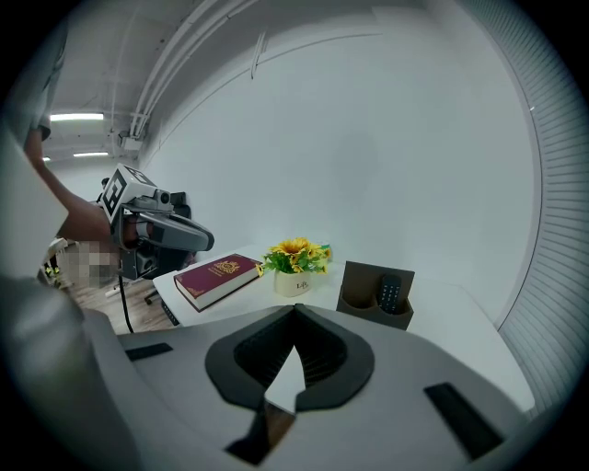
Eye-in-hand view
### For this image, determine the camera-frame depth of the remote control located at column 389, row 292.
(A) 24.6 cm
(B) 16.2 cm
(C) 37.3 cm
A

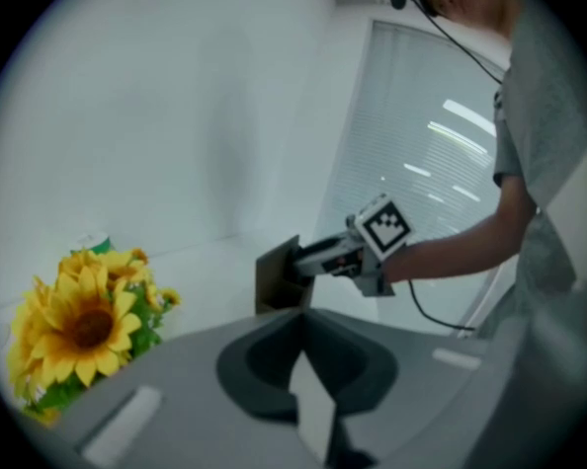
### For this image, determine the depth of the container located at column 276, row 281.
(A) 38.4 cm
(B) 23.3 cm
B

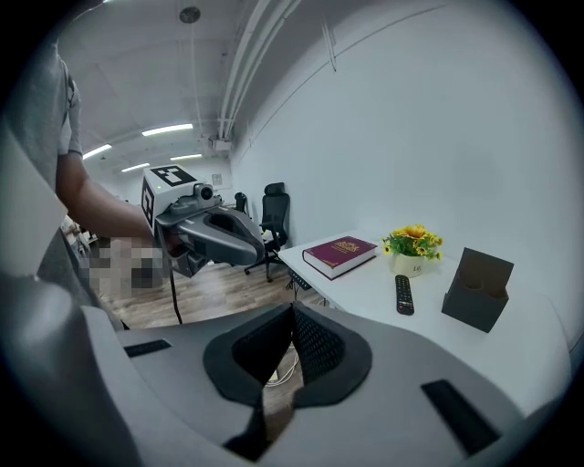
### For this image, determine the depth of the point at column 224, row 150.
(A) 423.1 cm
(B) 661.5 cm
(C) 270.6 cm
A

